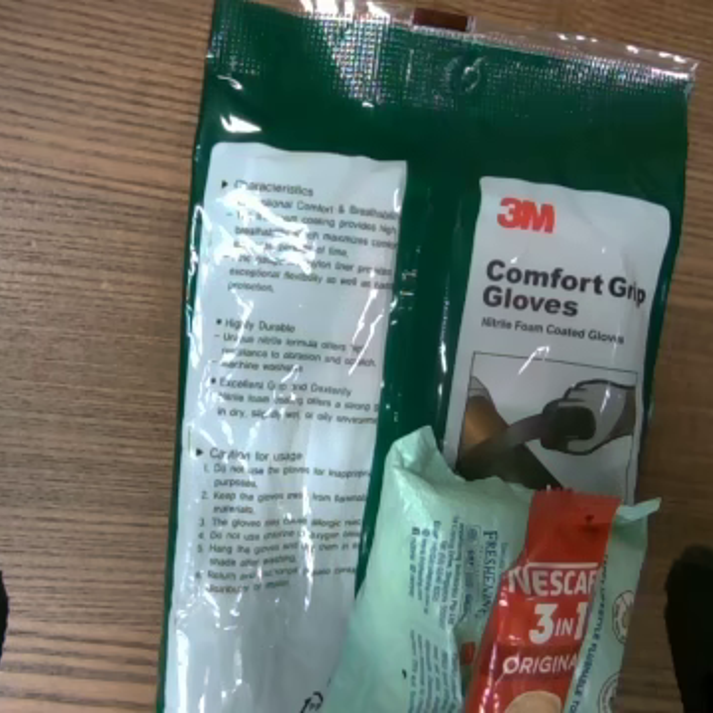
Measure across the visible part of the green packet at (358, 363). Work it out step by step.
True size ≈ 12.9 cm
Edges: (183, 348), (648, 389)
Size in the image = √((648 − 183)² + (389 − 348)²) = 467 px
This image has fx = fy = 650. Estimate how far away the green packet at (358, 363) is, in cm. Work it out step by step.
Depth = focal length × true size ÷ size in the image = 650 × 12.9 ÷ 467 = 18.0 cm
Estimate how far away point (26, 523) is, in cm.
17.4
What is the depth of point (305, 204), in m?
0.165
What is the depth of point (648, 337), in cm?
18.3
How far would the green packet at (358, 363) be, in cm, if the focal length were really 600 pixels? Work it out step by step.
Depth = focal length × true size ÷ size in the image = 600 × 12.9 ÷ 467 = 16.6 cm
